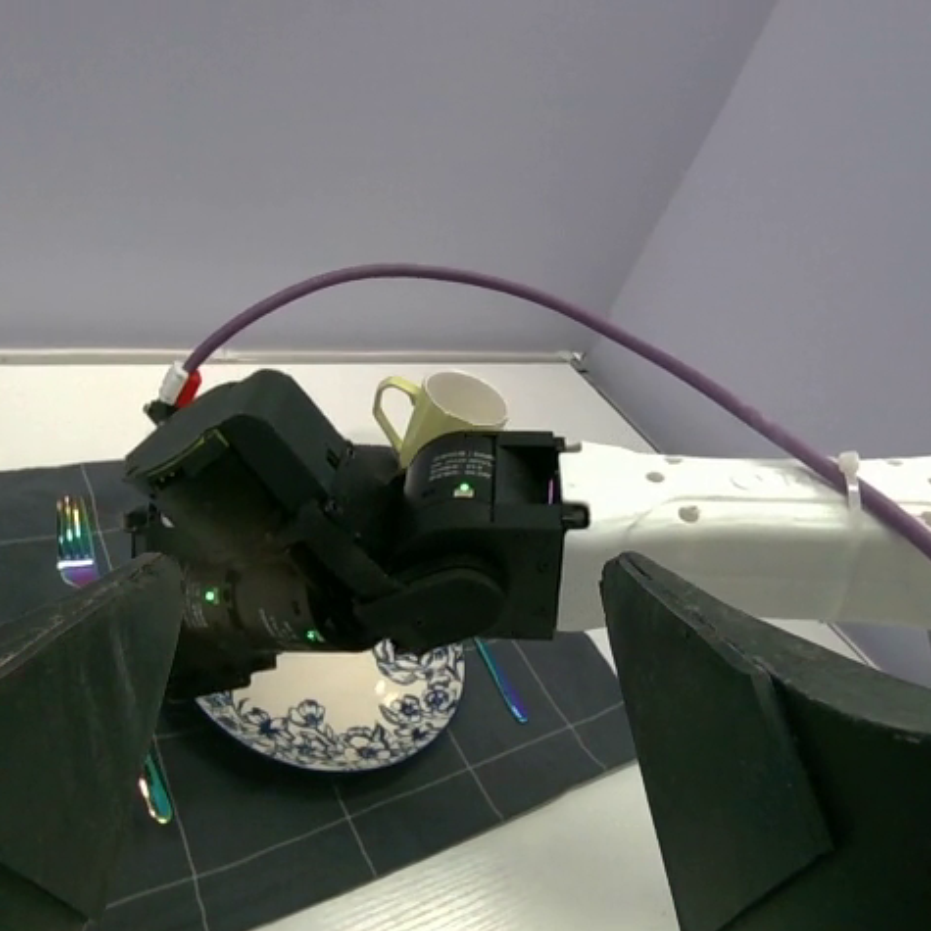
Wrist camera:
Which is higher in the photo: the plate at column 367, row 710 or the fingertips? the fingertips
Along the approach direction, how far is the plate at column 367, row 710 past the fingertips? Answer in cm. 12.9
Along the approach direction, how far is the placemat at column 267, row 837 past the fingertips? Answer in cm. 3.8
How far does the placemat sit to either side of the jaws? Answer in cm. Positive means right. -8.5
